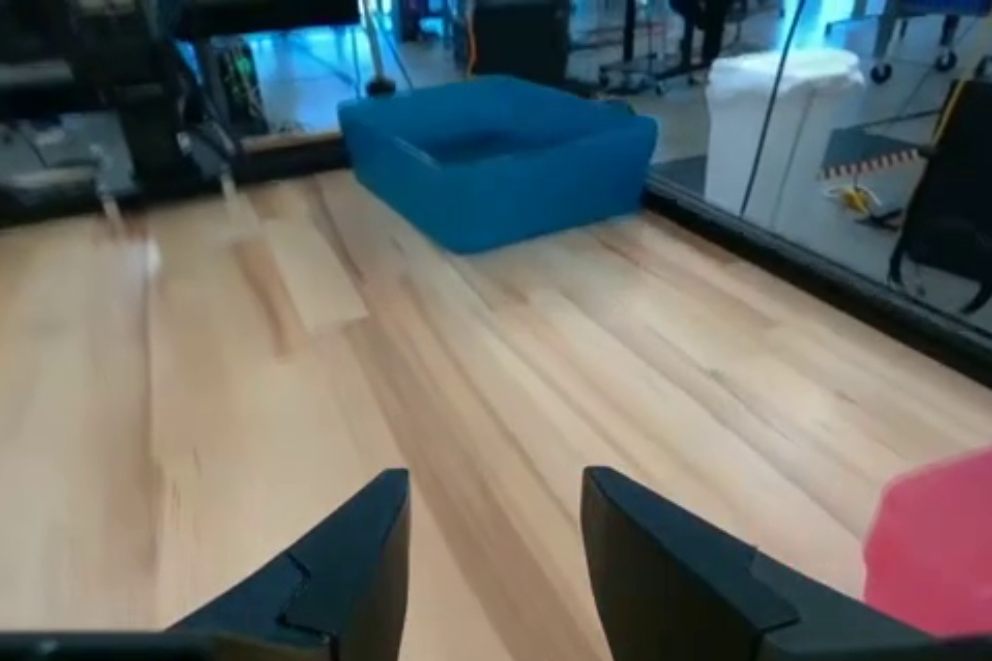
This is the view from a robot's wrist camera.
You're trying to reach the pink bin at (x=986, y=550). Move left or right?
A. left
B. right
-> B. right
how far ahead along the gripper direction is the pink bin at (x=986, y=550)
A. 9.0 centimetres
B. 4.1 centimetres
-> A. 9.0 centimetres
